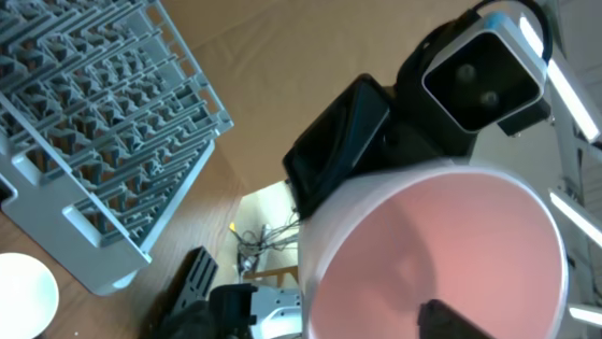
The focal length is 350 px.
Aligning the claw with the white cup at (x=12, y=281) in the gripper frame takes 26.0 centimetres left and 12.7 centimetres down.
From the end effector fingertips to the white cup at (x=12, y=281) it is 33.2 centimetres.
